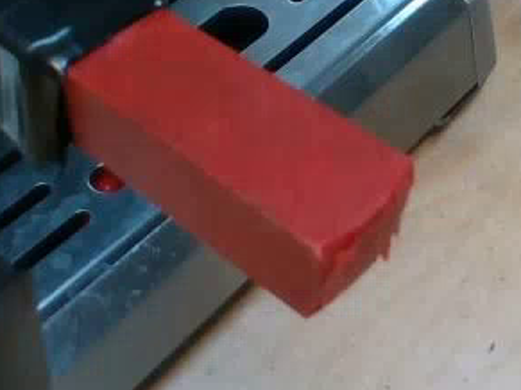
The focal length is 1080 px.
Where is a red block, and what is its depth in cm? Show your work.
Pixel: (269, 176)
Edges: (90, 55), (384, 255)
Apparent span = √((384 - 90)² + (255 - 55)²) = 356 px
Actual span ≈ 4.8 cm
Depth = focal length × actual span / apparent span = 1080 × 4.8 / 356 = 14.6 cm
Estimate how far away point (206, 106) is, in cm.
14.4
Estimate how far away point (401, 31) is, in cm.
36.6
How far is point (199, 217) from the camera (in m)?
0.143
